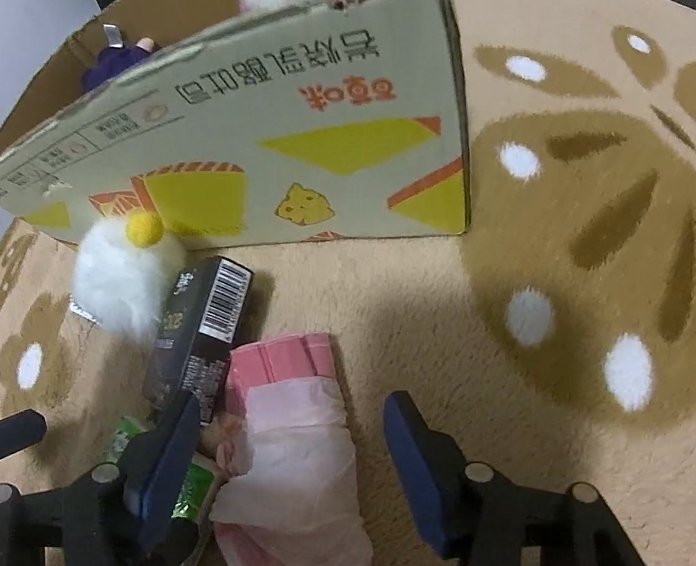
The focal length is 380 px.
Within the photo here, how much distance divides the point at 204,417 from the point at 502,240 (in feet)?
0.45

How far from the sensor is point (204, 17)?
18.7 cm

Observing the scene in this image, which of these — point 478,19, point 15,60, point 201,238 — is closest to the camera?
point 201,238

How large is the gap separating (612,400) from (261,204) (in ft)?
0.50

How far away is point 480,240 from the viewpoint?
0.497 ft

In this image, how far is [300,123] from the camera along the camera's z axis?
0.10m

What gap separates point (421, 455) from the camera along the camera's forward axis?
79 millimetres

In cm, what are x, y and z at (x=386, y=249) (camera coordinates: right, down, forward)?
(1.7, -1.4, 16.3)

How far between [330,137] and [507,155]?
0.10 meters

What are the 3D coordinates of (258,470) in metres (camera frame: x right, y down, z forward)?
(-0.027, 0.060, 0.111)

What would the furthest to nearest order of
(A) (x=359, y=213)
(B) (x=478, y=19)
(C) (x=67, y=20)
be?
(C) (x=67, y=20), (B) (x=478, y=19), (A) (x=359, y=213)

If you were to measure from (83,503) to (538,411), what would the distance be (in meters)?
0.14

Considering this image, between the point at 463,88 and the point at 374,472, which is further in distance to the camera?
the point at 374,472

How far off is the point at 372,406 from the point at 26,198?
0.19m

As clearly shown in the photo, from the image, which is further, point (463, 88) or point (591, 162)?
point (591, 162)

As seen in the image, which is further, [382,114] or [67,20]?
[67,20]

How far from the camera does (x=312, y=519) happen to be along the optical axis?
0.332 feet

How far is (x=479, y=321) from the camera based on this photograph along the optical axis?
0.14m

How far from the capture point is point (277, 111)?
0.10 meters

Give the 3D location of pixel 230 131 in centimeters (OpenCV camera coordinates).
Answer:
(-3.4, -4.7, 10.6)

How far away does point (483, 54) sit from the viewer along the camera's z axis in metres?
0.20

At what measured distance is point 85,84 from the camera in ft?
0.65

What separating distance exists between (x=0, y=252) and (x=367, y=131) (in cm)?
46.1
